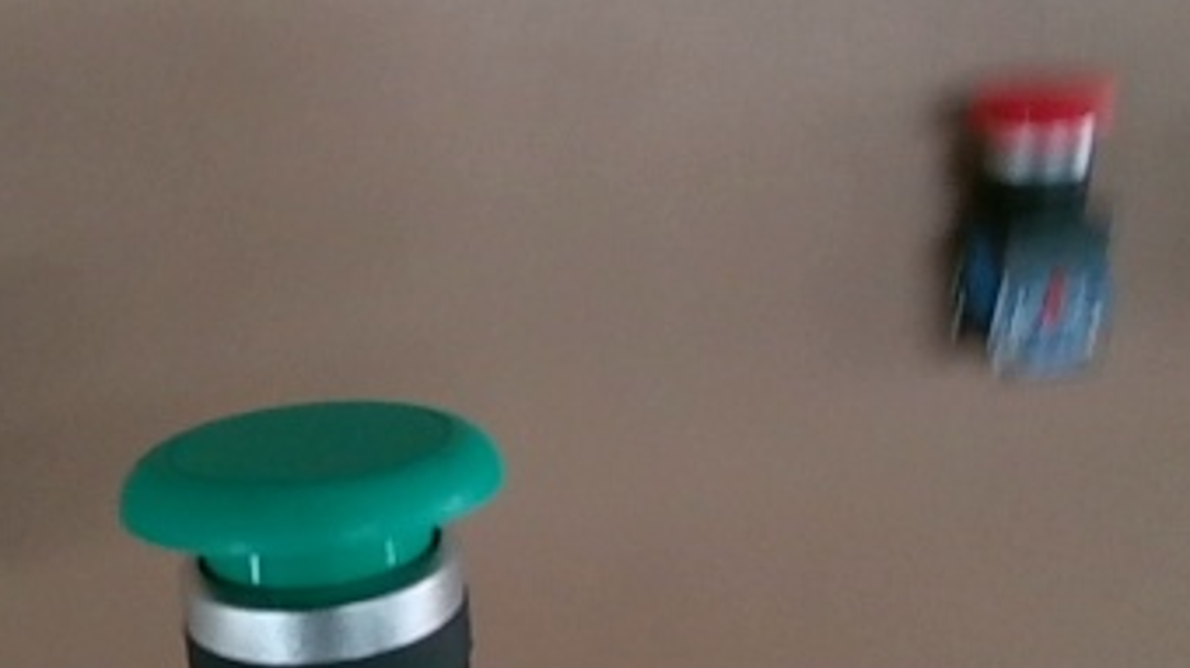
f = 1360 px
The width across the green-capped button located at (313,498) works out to 1.5 inches.
